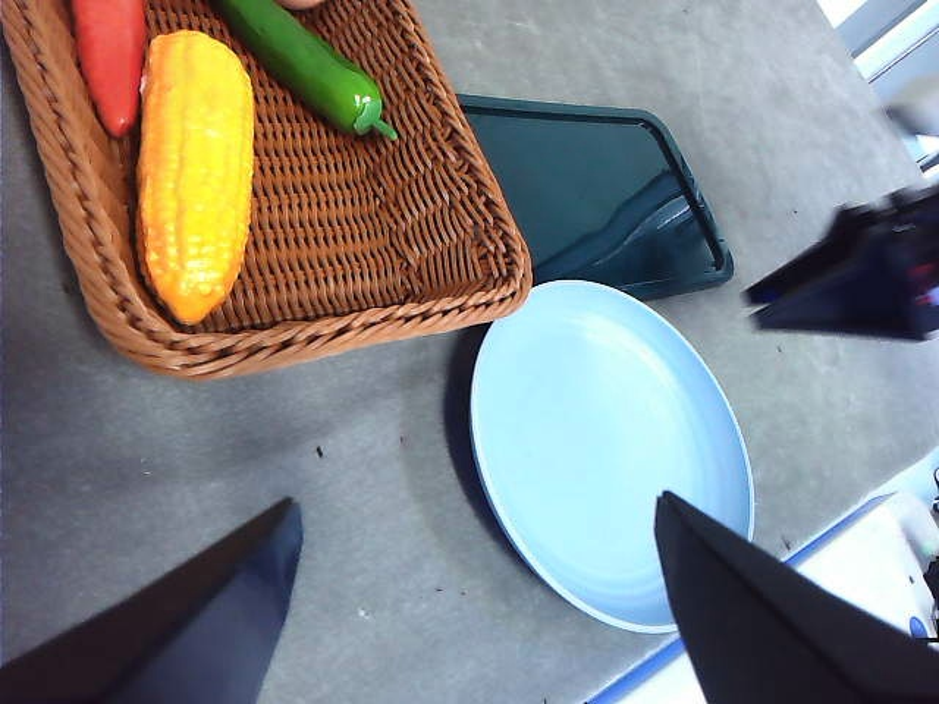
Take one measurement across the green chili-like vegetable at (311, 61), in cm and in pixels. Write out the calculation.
True size ≈ 3.2 cm
Opposite edges: (289, 89), (327, 42)
Size in pixels = √((327 − 289)² + (89 − 42)²) = 60 px
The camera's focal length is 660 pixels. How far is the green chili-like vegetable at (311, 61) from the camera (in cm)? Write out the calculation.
Depth = focal length × true size / size in pixels = 660 × 3.2 / 60 = 35.2 cm
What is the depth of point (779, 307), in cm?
37.4
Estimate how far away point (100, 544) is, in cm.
24.8
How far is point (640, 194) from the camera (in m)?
0.526
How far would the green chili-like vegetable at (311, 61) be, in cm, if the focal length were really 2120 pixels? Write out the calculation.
Depth = focal length × true size / size in pixels = 2120 × 3.2 / 60 = 113.1 cm
